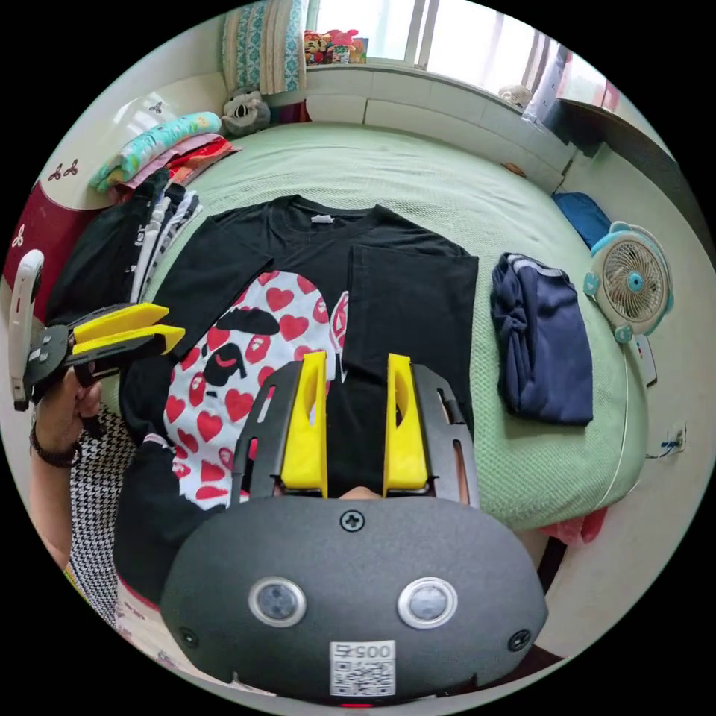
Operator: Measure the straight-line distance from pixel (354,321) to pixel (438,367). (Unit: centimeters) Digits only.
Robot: 12.0
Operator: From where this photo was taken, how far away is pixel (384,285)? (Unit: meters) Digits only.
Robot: 0.283
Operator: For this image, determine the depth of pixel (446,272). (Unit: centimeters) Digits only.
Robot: 29.0
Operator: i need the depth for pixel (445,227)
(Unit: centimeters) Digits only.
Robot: 34.4
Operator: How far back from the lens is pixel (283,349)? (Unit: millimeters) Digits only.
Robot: 246
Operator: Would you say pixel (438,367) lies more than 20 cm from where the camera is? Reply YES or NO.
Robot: YES.
